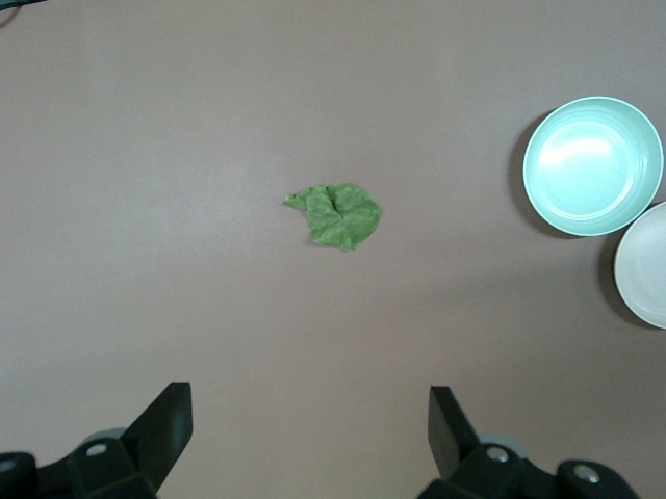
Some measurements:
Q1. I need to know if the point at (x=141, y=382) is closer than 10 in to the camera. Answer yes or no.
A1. No.

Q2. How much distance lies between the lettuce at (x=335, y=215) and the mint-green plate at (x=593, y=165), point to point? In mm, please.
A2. 392

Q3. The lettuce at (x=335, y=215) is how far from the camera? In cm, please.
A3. 60.7

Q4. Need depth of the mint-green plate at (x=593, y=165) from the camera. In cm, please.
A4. 59.6

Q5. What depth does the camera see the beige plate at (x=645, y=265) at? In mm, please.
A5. 605

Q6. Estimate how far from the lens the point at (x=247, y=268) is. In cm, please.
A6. 63.8

